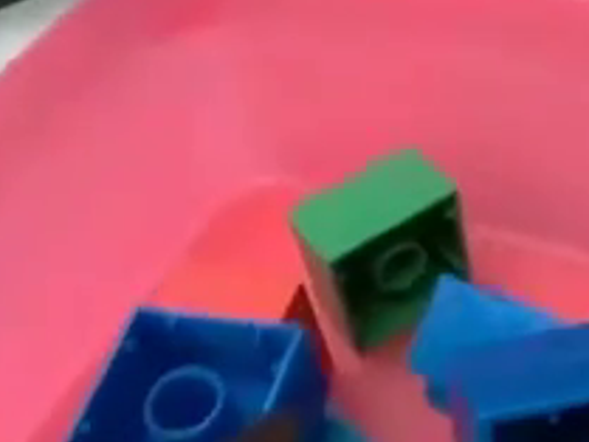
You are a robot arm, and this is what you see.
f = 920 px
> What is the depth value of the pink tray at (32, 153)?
Roughly 20.0 cm
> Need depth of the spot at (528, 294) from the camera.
Roughly 20.4 cm
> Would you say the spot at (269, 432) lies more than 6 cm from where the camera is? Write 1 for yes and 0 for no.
1
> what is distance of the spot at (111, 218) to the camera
Roughly 21.8 cm
